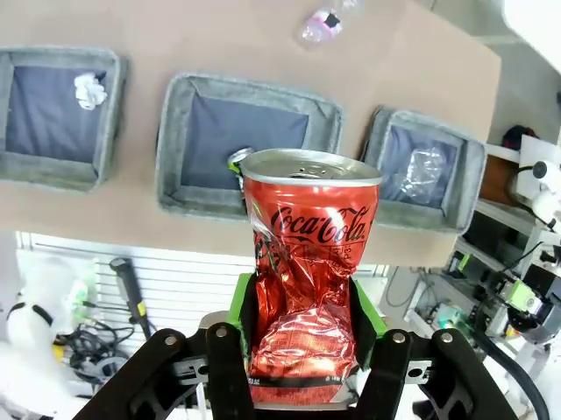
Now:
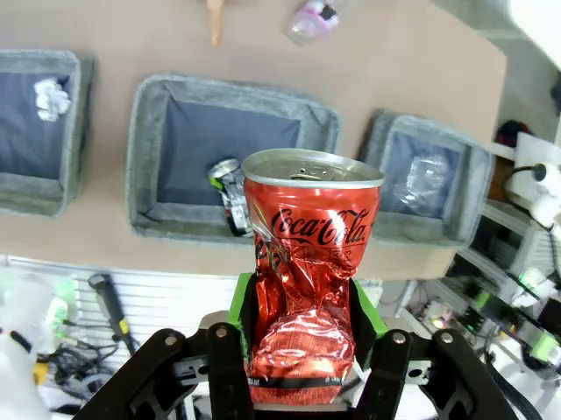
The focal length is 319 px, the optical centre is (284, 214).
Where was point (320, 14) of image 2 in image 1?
[325, 22]
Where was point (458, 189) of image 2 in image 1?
[455, 181]
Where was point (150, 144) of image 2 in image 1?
[176, 133]
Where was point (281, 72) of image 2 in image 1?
[292, 72]
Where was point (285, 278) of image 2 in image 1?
moved
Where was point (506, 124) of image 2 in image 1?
[512, 129]
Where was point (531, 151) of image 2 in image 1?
[534, 152]
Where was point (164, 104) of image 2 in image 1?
[190, 99]
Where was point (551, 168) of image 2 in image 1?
[552, 166]
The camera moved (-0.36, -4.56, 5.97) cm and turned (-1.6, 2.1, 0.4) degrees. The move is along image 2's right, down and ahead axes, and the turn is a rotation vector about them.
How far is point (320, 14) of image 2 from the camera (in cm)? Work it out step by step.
In image 1: (325, 22)
Lens distortion: too large to triangulate
Depth ≈ 38.8 cm
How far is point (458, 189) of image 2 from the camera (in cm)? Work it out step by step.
In image 1: (455, 181)
Lens distortion: too large to triangulate
Depth ≈ 63.4 cm
